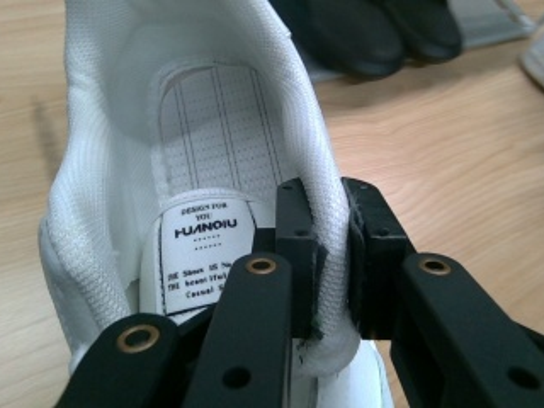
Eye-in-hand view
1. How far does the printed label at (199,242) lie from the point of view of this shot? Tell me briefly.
Maybe 0.131 m.
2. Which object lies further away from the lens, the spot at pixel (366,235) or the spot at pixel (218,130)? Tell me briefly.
The farther one is the spot at pixel (218,130).
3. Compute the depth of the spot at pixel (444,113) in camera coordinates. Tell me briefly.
Looks like 0.355 m.
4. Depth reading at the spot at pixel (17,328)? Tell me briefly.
Looks like 0.188 m.
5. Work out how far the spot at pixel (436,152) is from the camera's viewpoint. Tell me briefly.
I'd estimate 0.328 m.
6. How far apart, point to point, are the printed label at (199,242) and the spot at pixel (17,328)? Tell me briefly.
Looks like 0.127 m.
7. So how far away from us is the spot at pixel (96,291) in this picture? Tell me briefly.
The depth is 0.096 m.
